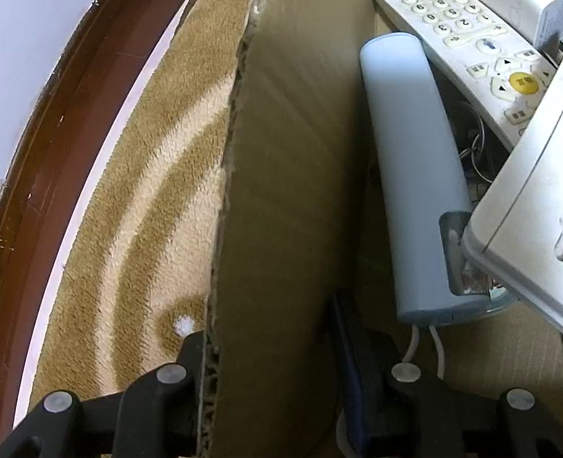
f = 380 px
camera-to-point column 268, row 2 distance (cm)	7.5
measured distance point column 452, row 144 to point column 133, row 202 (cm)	17.1
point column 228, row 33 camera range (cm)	20.9
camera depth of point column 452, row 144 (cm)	11.2
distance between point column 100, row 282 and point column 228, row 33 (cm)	16.9
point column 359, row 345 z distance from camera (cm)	9.1
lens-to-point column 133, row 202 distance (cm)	20.9
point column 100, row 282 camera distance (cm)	21.0
